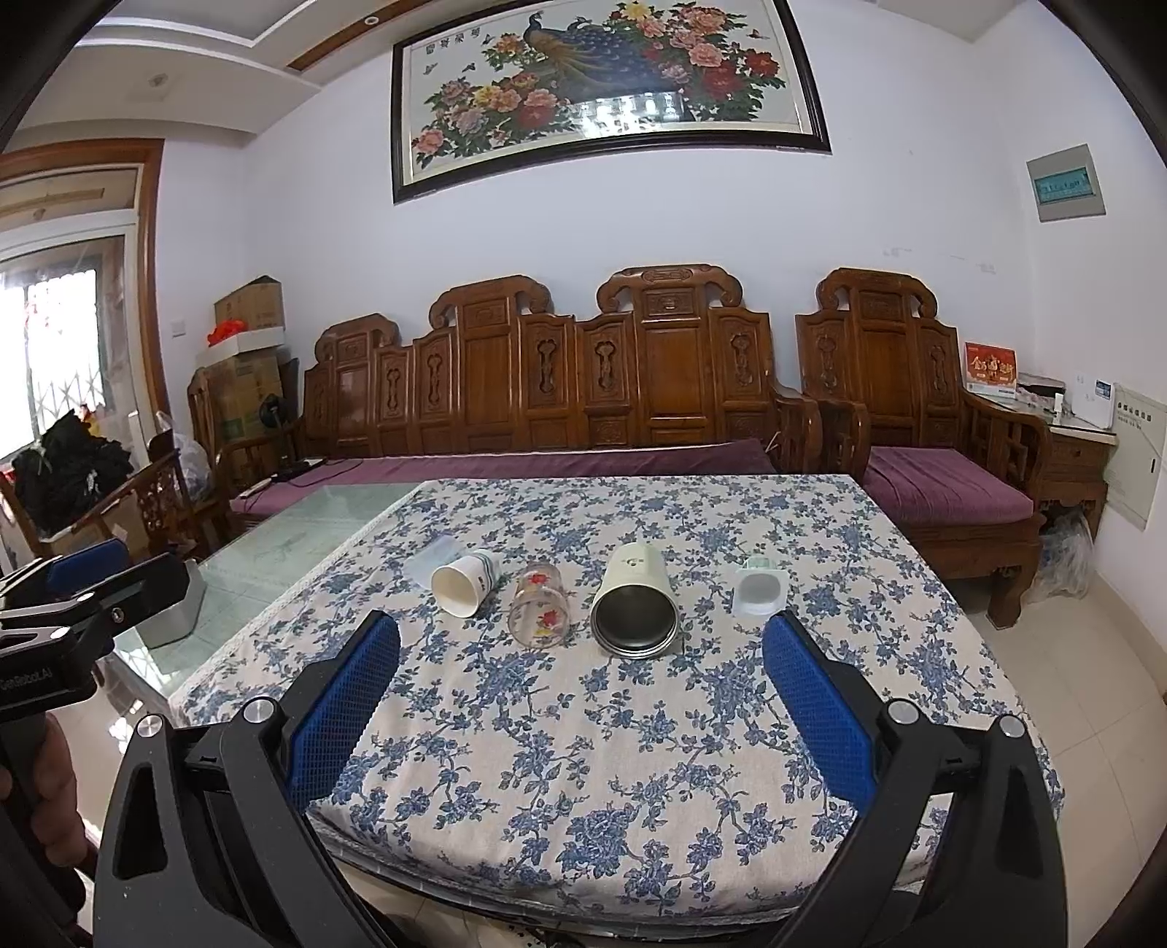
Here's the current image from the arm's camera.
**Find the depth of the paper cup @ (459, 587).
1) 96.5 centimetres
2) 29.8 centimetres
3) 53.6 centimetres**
3

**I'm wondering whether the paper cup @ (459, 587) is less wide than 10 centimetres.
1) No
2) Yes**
2

